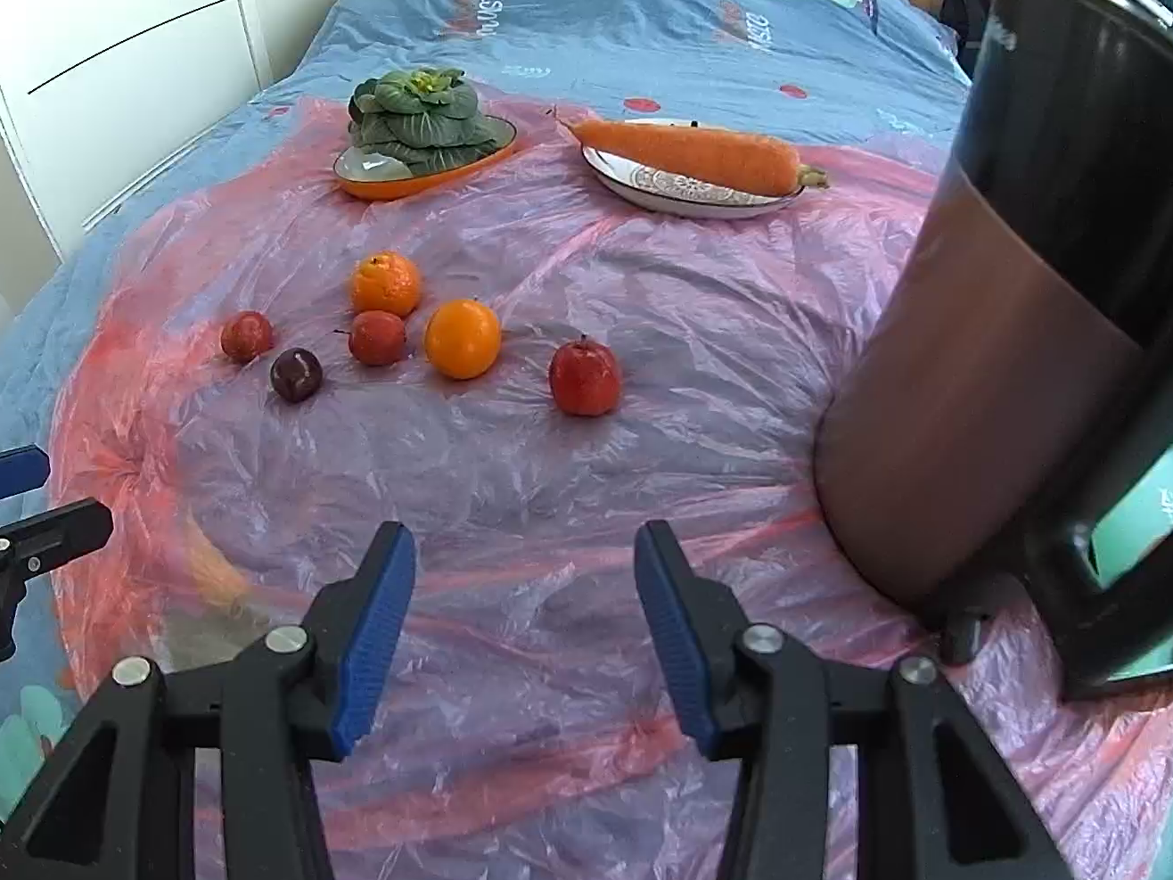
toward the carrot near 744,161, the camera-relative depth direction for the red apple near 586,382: farther
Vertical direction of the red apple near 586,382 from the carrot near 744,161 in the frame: down
